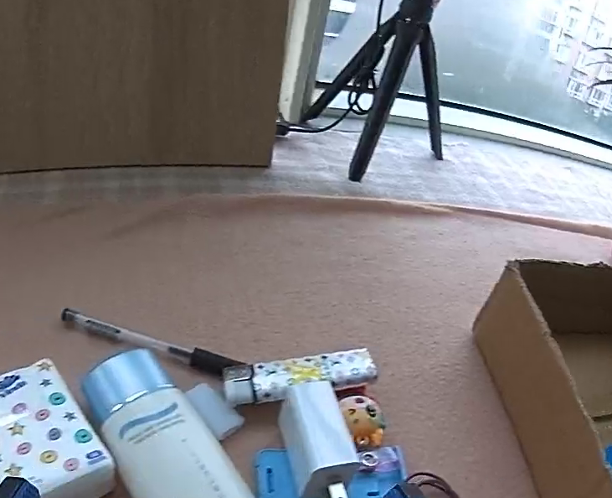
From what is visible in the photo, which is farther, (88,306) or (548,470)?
(88,306)

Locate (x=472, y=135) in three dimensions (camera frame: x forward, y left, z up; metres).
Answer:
(0.650, -0.223, 0.154)

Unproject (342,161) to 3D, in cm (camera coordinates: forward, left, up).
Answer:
(50.6, -3.8, 8.7)

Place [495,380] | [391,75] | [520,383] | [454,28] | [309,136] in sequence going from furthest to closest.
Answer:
1. [454,28]
2. [309,136]
3. [391,75]
4. [495,380]
5. [520,383]

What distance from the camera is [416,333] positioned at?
336 millimetres

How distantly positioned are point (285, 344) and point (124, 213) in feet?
0.53

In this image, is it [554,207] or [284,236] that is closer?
[284,236]

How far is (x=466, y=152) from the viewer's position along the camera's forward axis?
605 millimetres

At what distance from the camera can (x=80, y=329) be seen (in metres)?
0.28

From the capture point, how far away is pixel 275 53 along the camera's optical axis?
16.26 inches

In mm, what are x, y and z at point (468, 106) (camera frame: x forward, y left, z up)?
(663, -224, 198)

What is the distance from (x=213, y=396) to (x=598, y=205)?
592 millimetres

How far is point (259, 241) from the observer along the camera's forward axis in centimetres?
37.3

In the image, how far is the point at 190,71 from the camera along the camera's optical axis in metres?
0.40

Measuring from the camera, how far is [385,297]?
1.168 ft

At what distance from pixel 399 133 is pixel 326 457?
46.2cm

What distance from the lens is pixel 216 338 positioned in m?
0.29

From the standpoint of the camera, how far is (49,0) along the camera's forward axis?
0.33 meters

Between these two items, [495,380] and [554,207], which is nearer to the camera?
[495,380]

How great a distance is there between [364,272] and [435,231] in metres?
0.10

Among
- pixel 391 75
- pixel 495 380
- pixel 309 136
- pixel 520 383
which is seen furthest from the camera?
pixel 309 136

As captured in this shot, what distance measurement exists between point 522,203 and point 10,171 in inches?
20.31

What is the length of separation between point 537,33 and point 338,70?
0.30m
